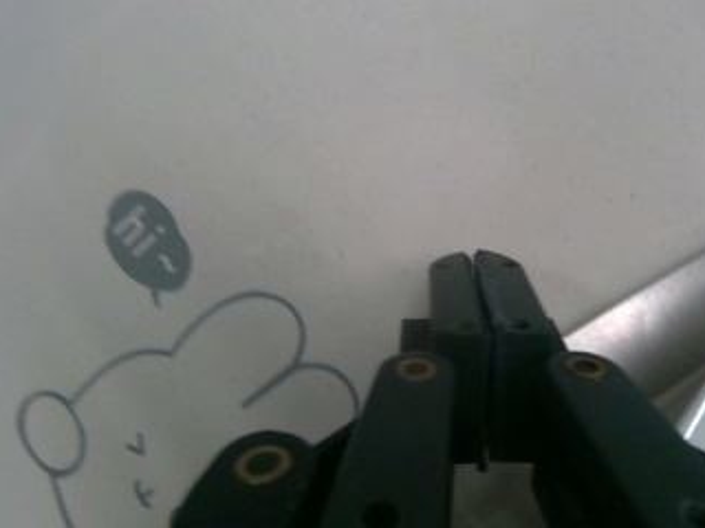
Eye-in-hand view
Which border of the image, left or right, is farther from the speech bubble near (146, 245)? Answer: Right.
Is the speech bubble neither right of the centre nor in the exact middle of the photo? Answer: Yes.
